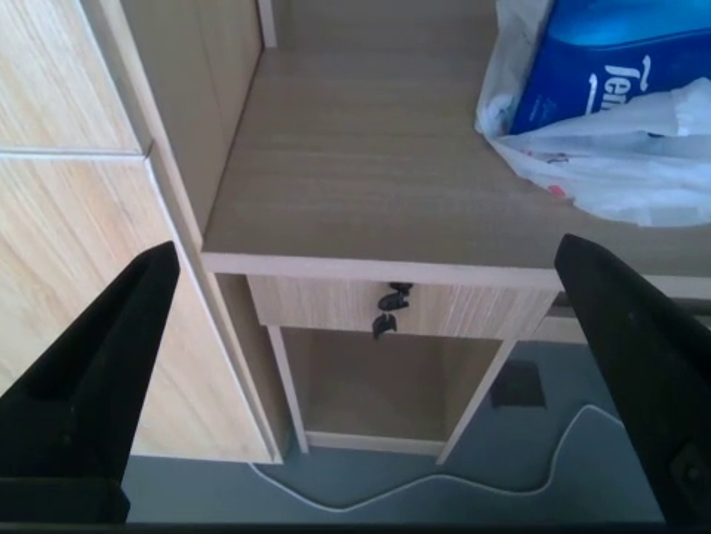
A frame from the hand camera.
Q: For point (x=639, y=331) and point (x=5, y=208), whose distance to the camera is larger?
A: point (x=5, y=208)
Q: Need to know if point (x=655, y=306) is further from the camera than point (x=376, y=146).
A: no
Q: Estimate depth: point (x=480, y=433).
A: 105.1 centimeters
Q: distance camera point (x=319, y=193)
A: 46.4 centimeters
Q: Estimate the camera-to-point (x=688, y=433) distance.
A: 8.5 centimeters
